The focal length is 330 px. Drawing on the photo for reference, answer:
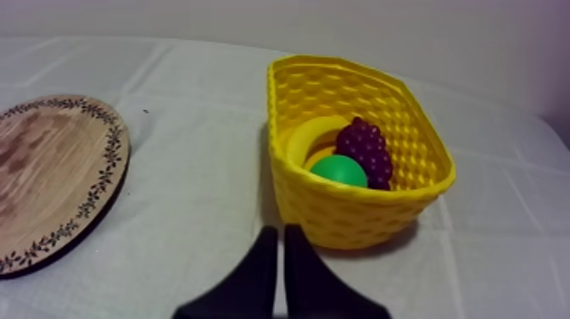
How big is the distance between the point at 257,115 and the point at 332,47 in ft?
0.85

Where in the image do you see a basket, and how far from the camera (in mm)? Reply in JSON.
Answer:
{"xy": [339, 214], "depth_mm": 261}

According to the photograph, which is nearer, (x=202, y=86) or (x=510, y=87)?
(x=202, y=86)

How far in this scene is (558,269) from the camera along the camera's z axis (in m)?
0.34

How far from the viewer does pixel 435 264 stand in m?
0.32

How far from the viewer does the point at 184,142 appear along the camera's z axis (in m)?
0.39

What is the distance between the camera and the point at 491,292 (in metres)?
0.30

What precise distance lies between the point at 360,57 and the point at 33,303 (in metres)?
0.65

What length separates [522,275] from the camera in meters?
0.32

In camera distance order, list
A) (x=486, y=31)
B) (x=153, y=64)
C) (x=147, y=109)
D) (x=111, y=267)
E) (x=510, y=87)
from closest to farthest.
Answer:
1. (x=111, y=267)
2. (x=147, y=109)
3. (x=153, y=64)
4. (x=486, y=31)
5. (x=510, y=87)

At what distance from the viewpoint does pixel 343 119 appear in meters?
0.42

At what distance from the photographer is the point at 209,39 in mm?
607

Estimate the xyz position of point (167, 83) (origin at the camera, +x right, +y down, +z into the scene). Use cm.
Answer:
(-20.0, -12.2, 48.3)

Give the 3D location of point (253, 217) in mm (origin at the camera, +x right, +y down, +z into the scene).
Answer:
(-42, 58, 333)

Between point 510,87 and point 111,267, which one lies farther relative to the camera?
point 510,87

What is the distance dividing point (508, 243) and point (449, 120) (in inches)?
10.26

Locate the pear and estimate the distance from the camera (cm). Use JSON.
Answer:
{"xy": [339, 170], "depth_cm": 32.5}

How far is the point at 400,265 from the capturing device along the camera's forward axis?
317mm

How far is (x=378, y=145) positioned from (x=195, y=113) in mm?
248

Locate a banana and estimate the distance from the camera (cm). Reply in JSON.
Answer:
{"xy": [310, 136], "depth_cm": 39.1}
